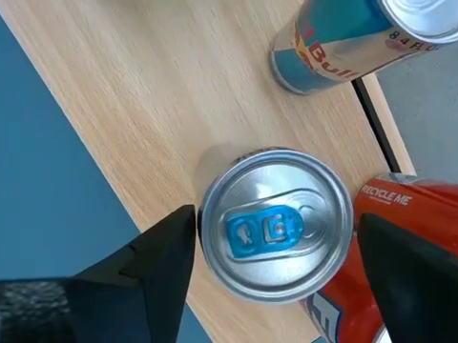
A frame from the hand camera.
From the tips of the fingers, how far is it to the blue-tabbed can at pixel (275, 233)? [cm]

1.0 centimetres from the fingertips.

